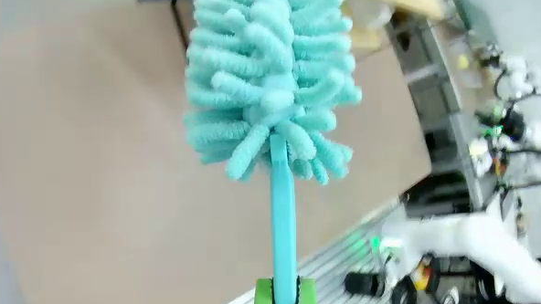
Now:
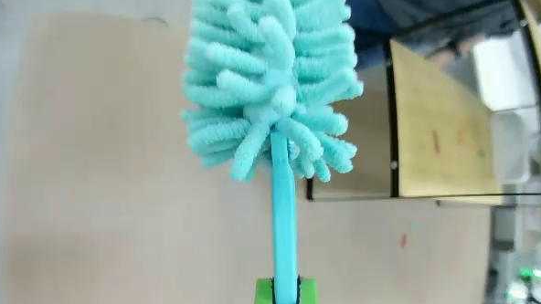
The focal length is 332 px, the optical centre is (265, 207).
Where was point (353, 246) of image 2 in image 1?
hidden
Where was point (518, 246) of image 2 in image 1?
[462, 106]
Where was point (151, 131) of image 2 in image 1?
[67, 86]
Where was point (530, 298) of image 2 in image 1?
[495, 152]
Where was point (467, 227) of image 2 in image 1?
[375, 88]
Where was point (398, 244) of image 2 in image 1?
hidden
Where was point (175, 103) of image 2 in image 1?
[77, 63]
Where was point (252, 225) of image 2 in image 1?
[158, 123]
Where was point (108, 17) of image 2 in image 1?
[17, 29]
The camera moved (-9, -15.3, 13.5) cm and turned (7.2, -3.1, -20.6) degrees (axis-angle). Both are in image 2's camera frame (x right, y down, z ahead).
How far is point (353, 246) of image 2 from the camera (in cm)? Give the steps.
Match in image 1: hidden, so can't triangulate
Estimated depth ~ 54.4 cm
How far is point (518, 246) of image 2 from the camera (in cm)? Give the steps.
Match in image 1: (462, 106)
Lens distortion: too large to triangulate
Estimated depth ~ 146.7 cm
